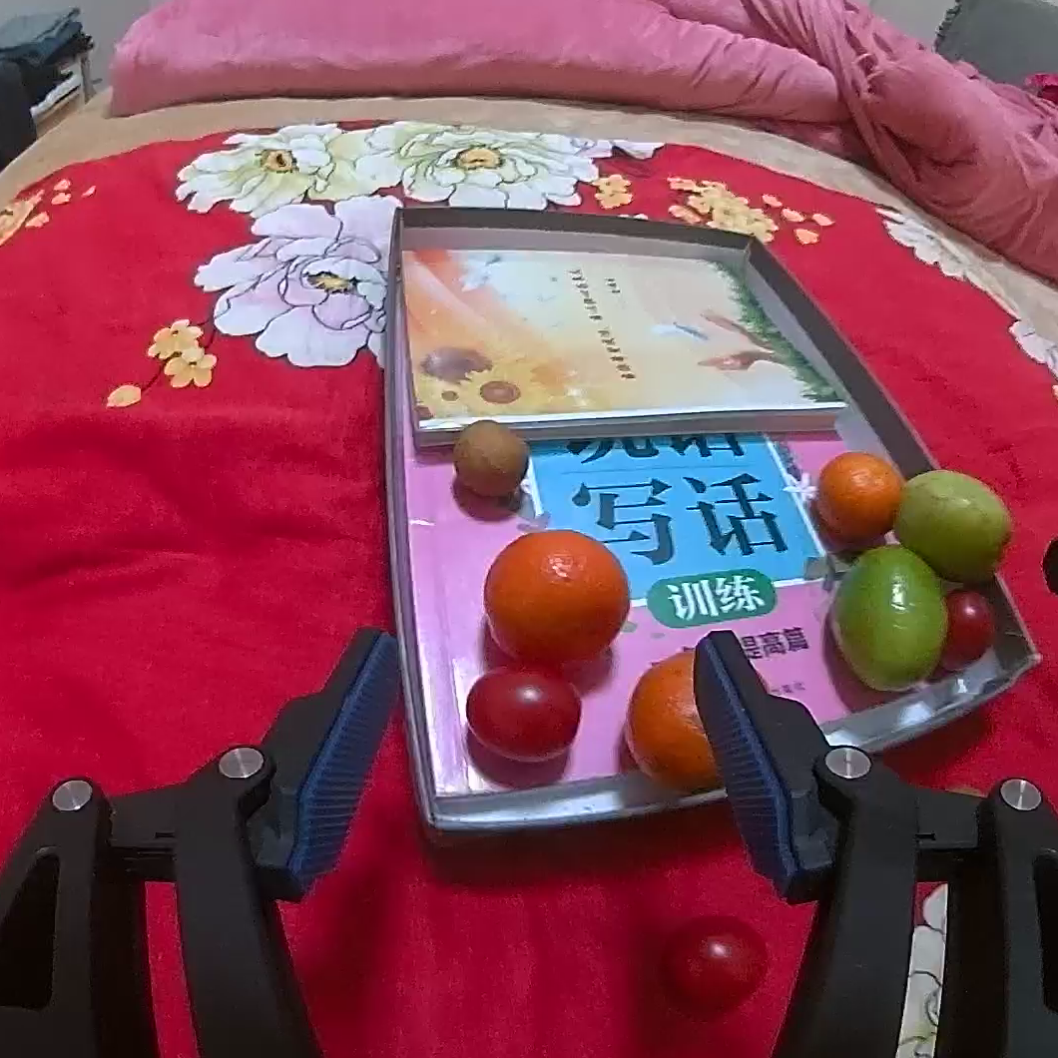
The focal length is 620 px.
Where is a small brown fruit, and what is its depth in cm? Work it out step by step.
Position in the image: (493, 455)
Endpoints: (453, 445), (524, 476)
Apparent size = sqrt((524 - 453)**2 + (476 - 445)**2) = 77 px
Actual size ~ 2.7 cm
Depth = focal length * actual size / apparent size = 620 * 2.7 / 77 = 21.7 cm
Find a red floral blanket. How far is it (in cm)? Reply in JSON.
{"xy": [66, 546], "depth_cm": 17.8}
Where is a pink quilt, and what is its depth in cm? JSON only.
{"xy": [564, 37], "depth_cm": 55.6}
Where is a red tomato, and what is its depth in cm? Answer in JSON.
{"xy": [713, 965], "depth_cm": 12.1}
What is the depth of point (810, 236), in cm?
40.3
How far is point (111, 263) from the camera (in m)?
0.273
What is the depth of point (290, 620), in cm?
18.2
